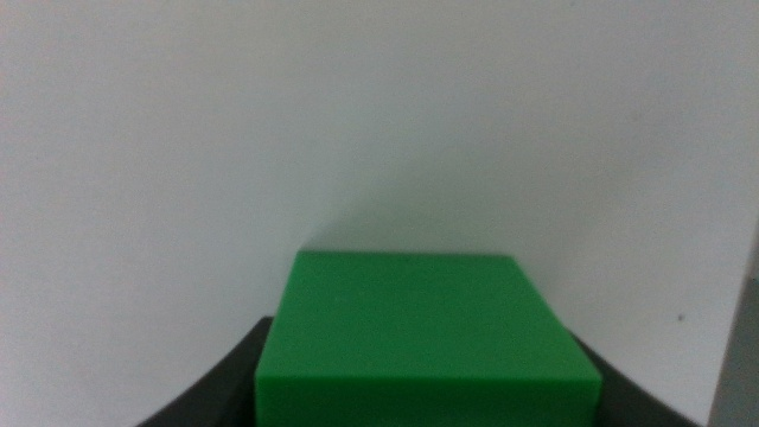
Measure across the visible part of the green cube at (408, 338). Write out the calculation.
Real span ≈ 5.4 cm
Opposite edges: (267, 338), (573, 338)
Span in pixels = 573 − 267 = 306 px
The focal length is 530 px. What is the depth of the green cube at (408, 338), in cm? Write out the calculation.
Distance = focal length × real span / span in pixels = 530 × 5.4 / 306 = 9.4 cm
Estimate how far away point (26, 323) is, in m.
0.12
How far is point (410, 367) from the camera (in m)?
0.08
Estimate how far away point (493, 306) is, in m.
0.10
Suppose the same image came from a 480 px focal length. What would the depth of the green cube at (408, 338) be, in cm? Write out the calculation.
Distance = focal length × real span / span in pixels = 480 × 5.4 / 306 = 8.5 cm
